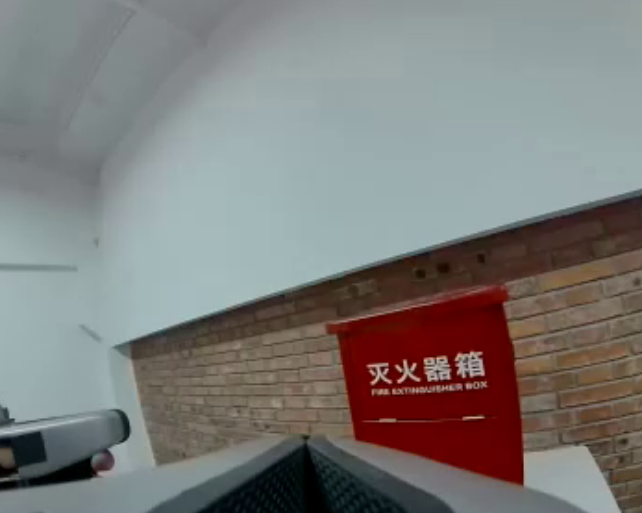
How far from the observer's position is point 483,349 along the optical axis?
42.1 centimetres

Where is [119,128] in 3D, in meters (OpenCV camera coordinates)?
(-1.691, -1.124, 1.989)

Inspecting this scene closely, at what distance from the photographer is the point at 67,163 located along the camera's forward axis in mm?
2090

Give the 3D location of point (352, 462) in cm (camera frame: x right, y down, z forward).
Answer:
(1.1, 7.0, 8.0)

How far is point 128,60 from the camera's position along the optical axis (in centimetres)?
147.1

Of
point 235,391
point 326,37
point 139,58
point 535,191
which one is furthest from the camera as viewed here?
point 139,58

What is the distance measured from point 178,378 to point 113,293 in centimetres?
94.1

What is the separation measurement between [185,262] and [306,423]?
3.255ft

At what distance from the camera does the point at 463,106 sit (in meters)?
0.741

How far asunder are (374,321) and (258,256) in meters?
0.686

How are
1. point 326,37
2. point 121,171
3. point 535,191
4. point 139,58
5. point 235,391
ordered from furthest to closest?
point 121,171 → point 139,58 → point 235,391 → point 326,37 → point 535,191

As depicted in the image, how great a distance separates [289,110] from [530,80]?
85.3 cm

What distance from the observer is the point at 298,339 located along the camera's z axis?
1.128m

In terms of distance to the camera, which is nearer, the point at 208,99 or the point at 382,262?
the point at 382,262

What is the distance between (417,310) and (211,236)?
1063 millimetres

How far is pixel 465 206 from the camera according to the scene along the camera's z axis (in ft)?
2.374

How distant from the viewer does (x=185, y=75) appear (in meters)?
1.602

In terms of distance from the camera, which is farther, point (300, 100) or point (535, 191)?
point (300, 100)

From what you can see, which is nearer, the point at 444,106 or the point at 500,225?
the point at 500,225

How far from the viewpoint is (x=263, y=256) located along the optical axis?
1.088m

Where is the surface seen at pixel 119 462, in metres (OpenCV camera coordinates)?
(-1.622, 1.604, 1.577)

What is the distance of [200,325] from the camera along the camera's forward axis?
1490mm

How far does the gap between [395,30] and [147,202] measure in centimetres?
168.3
